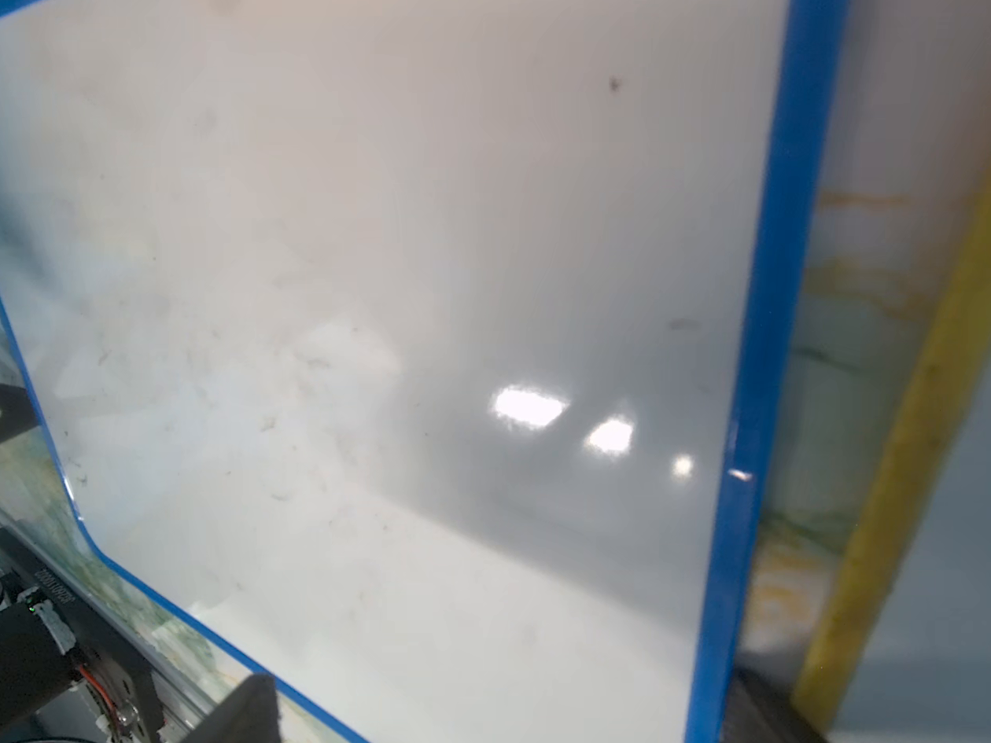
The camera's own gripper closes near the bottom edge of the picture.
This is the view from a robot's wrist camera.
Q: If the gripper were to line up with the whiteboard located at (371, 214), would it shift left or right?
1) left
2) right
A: 1
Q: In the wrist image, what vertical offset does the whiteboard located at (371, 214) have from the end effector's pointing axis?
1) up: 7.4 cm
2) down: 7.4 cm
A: 1
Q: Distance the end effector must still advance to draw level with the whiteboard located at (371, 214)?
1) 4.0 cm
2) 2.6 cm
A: 1
